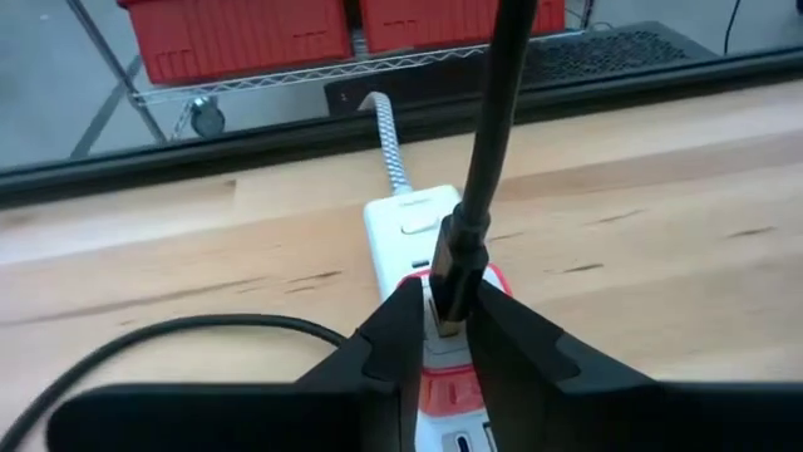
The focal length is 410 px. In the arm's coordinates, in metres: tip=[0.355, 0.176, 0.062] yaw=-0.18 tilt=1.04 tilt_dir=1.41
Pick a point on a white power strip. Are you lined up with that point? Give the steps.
White power strip: at (420, 232)
Going straight down, the gripper lands at: (442, 300)
Error right in the picture ≈ -0.004 m
Error up in the picture ≈ 0.047 m
Picture right, in the arm's axes = (cos(yaw), sin(yaw)) = (cos(-0.18), sin(-0.18)) = (0.984, -0.179)
Picture up, in the arm's axes = (-sin(yaw), cos(yaw)) = (0.179, 0.984)
Move = error right × picture right + error up × picture up = -0.004 × (0.984, -0.179) + 0.047 × (0.179, 0.984) = (0.004, 0.047) m
New position = tip + move = (0.355, 0.176) + (0.004, 0.047) = (0.359, 0.223) m
Length of the move = √(0.004² + 0.047²) = 0.047 m
Lined up (within 0.02 m)? 0.047 ≥ 0.02, so no
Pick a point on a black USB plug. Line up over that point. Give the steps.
Black USB plug: at (454, 269)
Going straight down, the gripper lands at: (442, 300)
Error right in the picture ≈ 0.002 m
Error up in the picture ≈ -0.005 m (measured in the arm's xy plane; from this camera angle, the point appears above the landing spot)
Picture right, in the arm's axes = (cos(yaw), sin(yaw)) = (cos(-0.18), sin(-0.18)) = (0.984, -0.179)
Picture up, in the arm's axes = (-sin(yaw), cos(yaw)) = (0.179, 0.984)
Move = error right × picture right + error up × picture up = 0.002 × (0.984, -0.179) + (-0.005) × (0.179, 0.984) = (0.001, -0.005) m
New position = tip + move = (0.355, 0.176) + (0.001, -0.005) = (0.356, 0.171) m
Length of the move = √(0.001² + (-0.005)²) = 0.005 m
Lined up before moving (within 0.02 m)? 0.005 < 0.02, so yes
